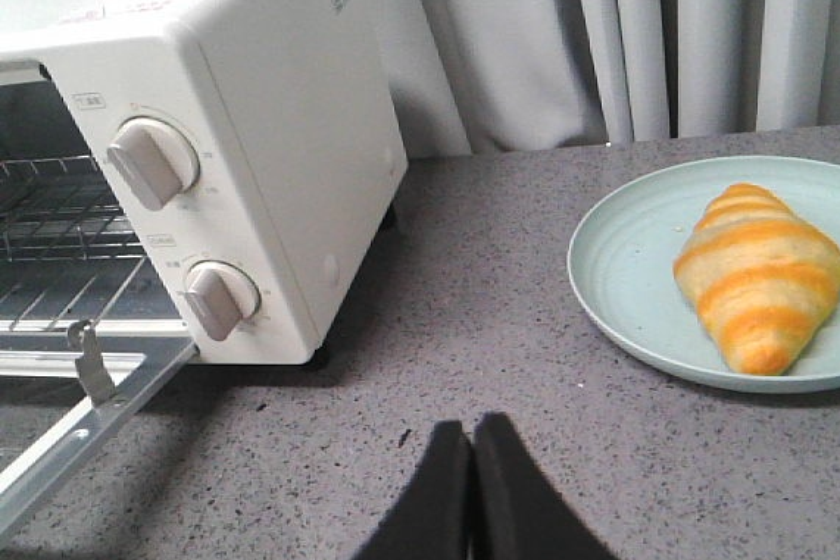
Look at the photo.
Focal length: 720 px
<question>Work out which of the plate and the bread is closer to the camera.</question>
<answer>The bread.</answer>
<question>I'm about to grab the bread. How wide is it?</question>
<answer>About 7.8 cm.</answer>
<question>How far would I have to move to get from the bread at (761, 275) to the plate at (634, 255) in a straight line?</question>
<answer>About 10.5 cm.</answer>
